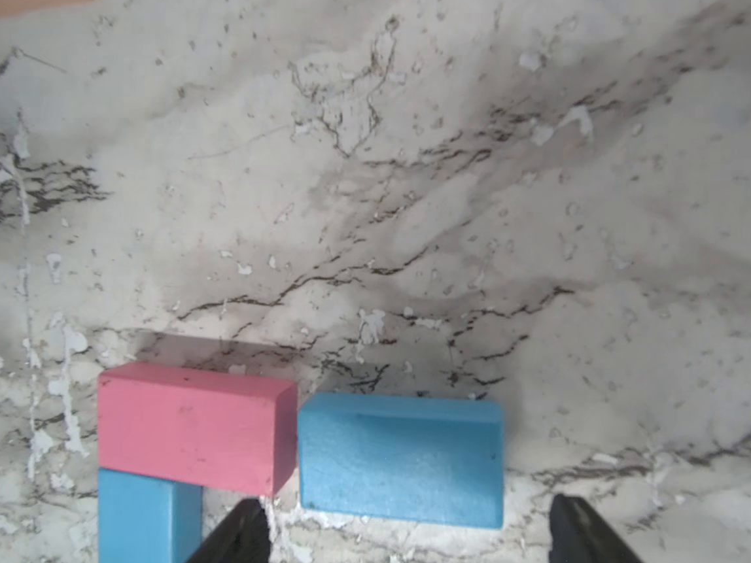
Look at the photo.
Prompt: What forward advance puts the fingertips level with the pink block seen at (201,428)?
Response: Approx. 3.5 cm.

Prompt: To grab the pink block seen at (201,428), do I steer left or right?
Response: Left.

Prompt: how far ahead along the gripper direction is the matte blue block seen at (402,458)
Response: Approx. 2.1 cm.

